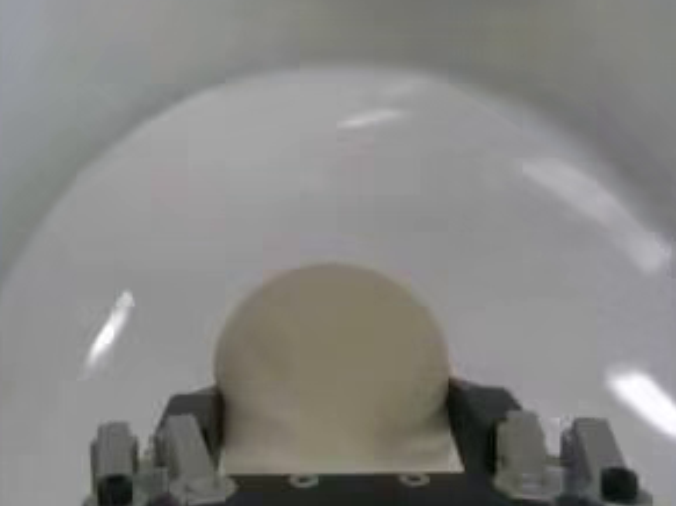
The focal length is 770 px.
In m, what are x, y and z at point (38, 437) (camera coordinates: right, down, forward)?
(-0.121, 0.074, 0.306)

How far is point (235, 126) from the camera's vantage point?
0.31 m

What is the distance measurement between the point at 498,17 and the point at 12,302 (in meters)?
0.24

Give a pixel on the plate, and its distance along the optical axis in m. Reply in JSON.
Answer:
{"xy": [256, 182], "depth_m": 0.316}

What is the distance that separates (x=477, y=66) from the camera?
1.136ft

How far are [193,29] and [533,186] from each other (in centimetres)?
16.2

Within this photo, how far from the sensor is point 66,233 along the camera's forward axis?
0.978ft

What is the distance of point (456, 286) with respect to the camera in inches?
13.22

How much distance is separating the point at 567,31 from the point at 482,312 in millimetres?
136

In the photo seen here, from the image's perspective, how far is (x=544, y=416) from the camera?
0.34m

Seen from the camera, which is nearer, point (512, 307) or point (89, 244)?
point (89, 244)

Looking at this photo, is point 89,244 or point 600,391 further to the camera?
point 600,391

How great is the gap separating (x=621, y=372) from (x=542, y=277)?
0.06 m

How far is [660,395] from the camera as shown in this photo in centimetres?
34.6

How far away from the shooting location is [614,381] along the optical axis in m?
0.34

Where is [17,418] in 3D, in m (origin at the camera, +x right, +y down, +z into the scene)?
(-0.128, 0.066, 0.302)

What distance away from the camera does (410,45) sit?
342 millimetres
